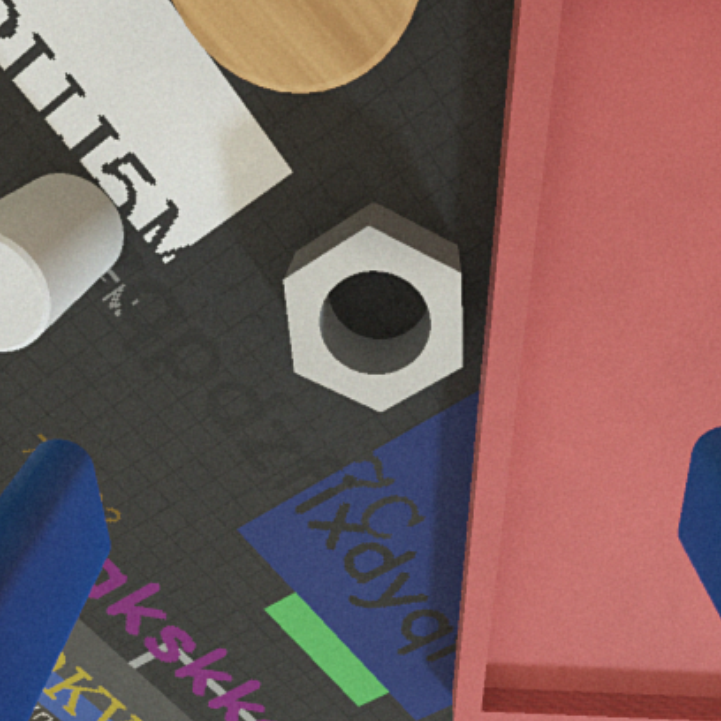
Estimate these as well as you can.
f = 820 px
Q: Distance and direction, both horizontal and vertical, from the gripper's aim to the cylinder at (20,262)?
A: In the wrist camera view, aligning the jaws with the cylinder at (20,262) takes a move of 0.068m left and 0.023m up.
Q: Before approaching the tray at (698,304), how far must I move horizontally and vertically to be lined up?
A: Lining the jaws up with the tray requires a translation of 0.074m right and 0.001m up.
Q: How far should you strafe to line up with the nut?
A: Taken left-right from the claw, the nut is located 0.007m left.
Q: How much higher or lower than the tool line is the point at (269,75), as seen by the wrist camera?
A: The up/down move of the end effector in its own frame that lines it up with the point at (269,75) is 0.054m up.
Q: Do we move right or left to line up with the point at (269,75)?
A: Relative to the gripper, the point at (269,75) is on the left.
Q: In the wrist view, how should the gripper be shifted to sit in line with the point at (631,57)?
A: The sideways and vertical offset from the gripper's axis to the point at (631,57) is 0.051m right and 0.055m up.
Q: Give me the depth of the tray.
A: Looking through the camera, the tray is about 0.196m away.
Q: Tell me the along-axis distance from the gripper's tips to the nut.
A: Ignoring sideways offset, the nut is ahead of the fingertips along the approach axis by 0.074m.
